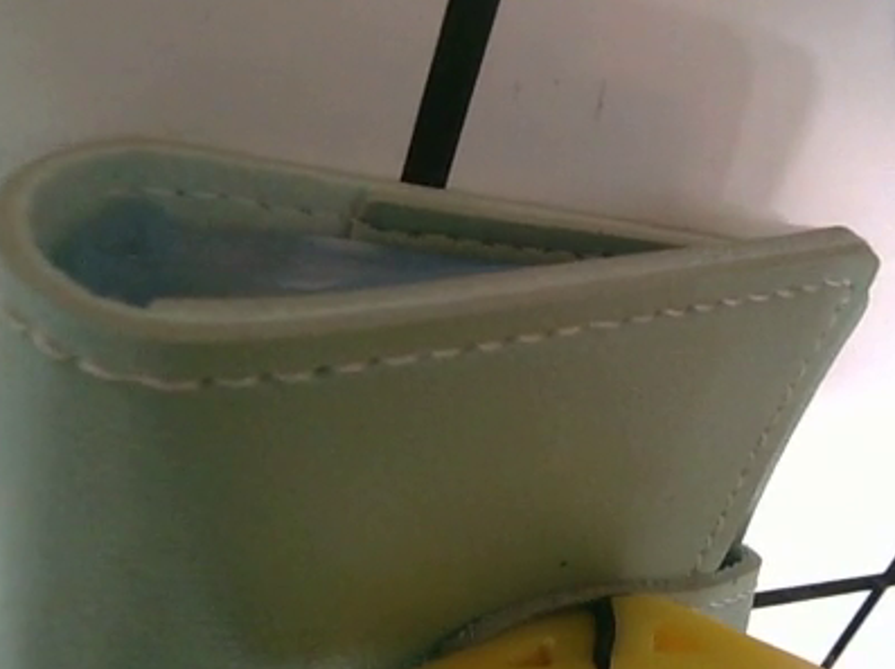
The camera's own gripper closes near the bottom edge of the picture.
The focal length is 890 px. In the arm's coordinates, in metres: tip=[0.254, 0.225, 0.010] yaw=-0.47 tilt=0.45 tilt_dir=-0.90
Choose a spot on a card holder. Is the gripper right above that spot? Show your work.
Card holder: pixel (332, 426)
Spot straight below the gripper: (557, 577)
Error right in the image ≈ -0.020 m
Error up in the image ≈ 0.045 m
Image right, in the arm's axes = (cos(yaw), sin(yaw)) = (cos(-0.47), sin(-0.47)) = (0.892, -0.453)
Image up, in the arm's axes = (-sin(yaw), cos(yaw)) = (0.453, 0.892)
Move = error right * image right + error up * image up = -0.020 * (0.892, -0.453) + 0.045 * (0.453, 0.892) = (0.003, 0.049) m
New position = tip + move = (0.254, 0.225) + (0.003, 0.049) = (0.257, 0.274) m
Length of the move = sqrt(0.003^2 + 0.049^2) = 0.049 m
Lined up (within 0.02 m)? 0.049 >= 0.02, so no
